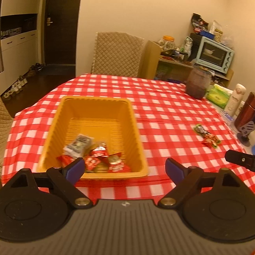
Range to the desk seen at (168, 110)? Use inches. 22.9 inches
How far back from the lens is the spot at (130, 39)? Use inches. 44.7 inches
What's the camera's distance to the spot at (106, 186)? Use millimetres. 299 millimetres
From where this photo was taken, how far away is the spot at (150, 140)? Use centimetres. 43.2 centimetres
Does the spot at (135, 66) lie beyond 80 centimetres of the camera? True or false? true
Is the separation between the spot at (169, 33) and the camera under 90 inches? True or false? true
